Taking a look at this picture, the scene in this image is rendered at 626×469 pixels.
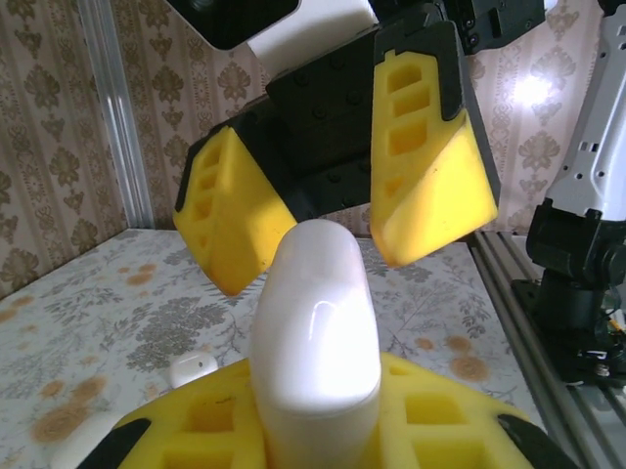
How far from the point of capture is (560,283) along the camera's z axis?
42.5cm

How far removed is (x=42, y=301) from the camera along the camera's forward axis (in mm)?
556

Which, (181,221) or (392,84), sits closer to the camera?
(392,84)

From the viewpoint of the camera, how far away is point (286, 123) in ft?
0.570

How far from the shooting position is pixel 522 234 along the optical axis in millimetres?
724

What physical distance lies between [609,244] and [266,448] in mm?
437

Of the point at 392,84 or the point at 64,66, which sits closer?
the point at 392,84

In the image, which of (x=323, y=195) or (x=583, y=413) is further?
(x=583, y=413)

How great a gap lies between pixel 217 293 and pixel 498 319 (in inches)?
15.11

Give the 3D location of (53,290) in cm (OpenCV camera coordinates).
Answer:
(-40.7, 8.6, 58.4)

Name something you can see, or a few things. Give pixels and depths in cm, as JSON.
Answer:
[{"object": "white pebble-shaped charging case", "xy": [315, 332], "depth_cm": 5.7}]

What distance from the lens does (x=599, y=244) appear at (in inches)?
14.86

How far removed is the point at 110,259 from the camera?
687 mm

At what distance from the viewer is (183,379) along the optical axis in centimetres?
37.4

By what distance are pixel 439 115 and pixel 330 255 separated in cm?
4.8

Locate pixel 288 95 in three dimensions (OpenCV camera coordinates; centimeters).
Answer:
(-1.1, -5.7, 15.4)

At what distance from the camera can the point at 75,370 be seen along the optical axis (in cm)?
41.4

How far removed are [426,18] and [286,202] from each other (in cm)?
8.8
